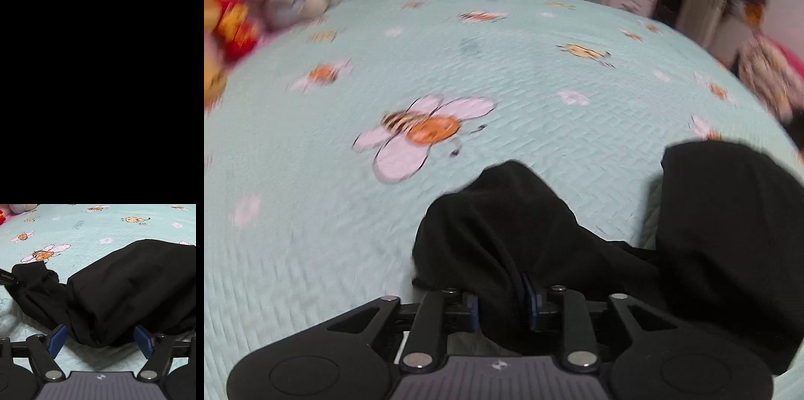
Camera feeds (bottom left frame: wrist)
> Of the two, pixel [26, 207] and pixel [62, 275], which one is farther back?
pixel [26, 207]
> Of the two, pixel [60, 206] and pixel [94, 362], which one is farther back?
pixel [60, 206]
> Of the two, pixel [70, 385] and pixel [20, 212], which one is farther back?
pixel [20, 212]
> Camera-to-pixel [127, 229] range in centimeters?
59
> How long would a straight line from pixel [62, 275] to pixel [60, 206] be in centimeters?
92
